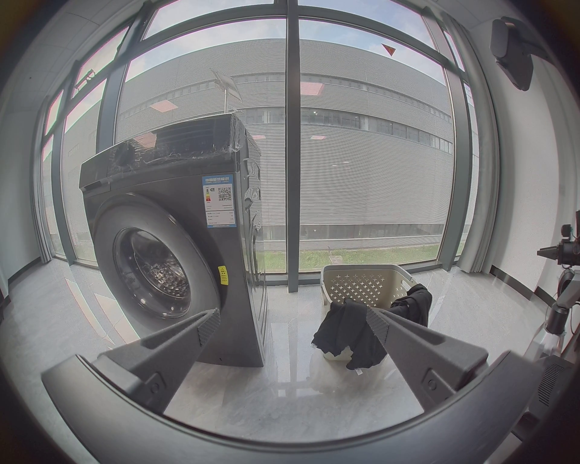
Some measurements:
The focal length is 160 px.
(1) Depth of the spot at 349,260 from the viewer? (Unit: inches) Round it. Answer in a sentence.
Solution: The image puts the spot at 349,260 at a depth of 44 inches.
(2) What is the depth value of the spot at 326,167? (Unit: inches) Round it. Answer in a sentence.
Solution: Measured from the camera, the spot at 326,167 is 36 inches away.
(3) What's the distance to the spot at 424,296 from the camera position? (Unit: inches) Round it. Answer in a sentence.
Solution: Relative to the camera, the spot at 424,296 sits at a depth of 15 inches.
(4) Estimate the distance from the camera to the spot at 318,232. (Unit: inches) Round it. Answer in a sentence.
Solution: The camera sees the spot at 318,232 at a depth of 41 inches.
